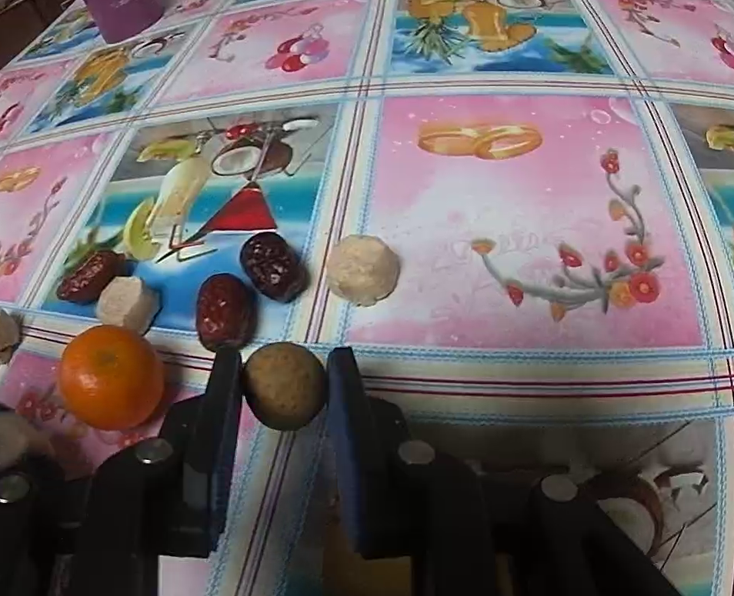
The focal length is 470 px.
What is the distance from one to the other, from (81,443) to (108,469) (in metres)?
0.093

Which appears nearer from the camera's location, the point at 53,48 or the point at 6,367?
the point at 6,367

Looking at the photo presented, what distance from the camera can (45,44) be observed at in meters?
0.390

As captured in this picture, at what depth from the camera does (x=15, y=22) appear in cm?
99.0

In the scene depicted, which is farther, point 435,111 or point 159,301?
point 435,111

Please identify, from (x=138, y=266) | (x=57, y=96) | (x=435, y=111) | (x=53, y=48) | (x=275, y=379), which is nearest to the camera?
(x=275, y=379)

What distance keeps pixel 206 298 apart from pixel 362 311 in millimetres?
51

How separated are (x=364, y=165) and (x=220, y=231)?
2.57 inches

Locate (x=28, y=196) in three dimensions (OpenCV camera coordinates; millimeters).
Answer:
(-206, -59, 231)

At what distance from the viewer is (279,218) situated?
0.599 feet

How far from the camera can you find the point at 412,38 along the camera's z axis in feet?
0.795

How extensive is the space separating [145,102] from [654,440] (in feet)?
1.030

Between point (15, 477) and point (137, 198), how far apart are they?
17.5 cm

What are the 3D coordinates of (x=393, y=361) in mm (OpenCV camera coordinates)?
(8, 19, 144)

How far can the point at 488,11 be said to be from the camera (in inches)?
9.83

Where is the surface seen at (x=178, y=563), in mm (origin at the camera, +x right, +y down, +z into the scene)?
(-51, 80, 116)

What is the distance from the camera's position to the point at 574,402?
0.127 metres

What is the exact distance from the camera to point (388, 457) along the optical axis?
8.5cm

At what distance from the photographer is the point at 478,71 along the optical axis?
214 mm

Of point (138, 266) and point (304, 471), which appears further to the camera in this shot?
point (138, 266)

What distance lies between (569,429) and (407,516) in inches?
2.74

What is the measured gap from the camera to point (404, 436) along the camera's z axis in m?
0.093

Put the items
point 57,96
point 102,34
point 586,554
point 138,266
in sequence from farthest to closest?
point 102,34
point 57,96
point 138,266
point 586,554
